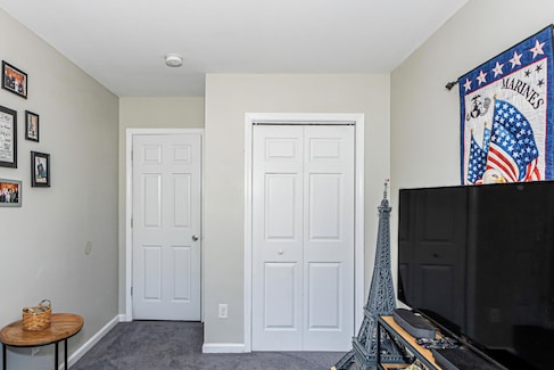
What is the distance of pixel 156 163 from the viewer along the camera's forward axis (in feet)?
12.3

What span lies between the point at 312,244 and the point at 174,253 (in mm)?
1558

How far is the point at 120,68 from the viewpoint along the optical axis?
2841mm

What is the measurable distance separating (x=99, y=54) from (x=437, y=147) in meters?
2.46

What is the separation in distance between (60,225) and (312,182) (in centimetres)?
206

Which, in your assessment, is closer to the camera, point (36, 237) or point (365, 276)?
point (36, 237)

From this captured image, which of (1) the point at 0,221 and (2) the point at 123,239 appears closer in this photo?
(1) the point at 0,221

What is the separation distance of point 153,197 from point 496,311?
3.19 metres

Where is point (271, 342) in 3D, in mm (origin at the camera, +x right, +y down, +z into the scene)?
(-61, 1396, 3150)

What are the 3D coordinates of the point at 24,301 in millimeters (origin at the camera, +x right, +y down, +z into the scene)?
(-1593, 731, 2095)

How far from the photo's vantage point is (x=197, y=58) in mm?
2681

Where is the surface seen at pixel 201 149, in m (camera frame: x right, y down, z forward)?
(-0.82, -0.38, 3.77)

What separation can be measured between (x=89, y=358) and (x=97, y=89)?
2.37 meters

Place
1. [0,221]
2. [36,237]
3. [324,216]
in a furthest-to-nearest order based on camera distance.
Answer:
[324,216], [36,237], [0,221]

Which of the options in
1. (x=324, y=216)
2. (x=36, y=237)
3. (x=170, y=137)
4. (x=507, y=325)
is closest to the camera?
(x=507, y=325)

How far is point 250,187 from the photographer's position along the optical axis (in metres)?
3.09

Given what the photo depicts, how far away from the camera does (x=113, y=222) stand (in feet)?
11.6

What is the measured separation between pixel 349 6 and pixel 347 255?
2.01 metres

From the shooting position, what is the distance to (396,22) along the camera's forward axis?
7.27 ft

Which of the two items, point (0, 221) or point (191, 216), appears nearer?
point (0, 221)

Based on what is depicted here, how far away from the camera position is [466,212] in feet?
5.37

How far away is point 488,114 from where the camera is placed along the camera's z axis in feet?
5.93

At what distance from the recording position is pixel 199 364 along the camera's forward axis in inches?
111
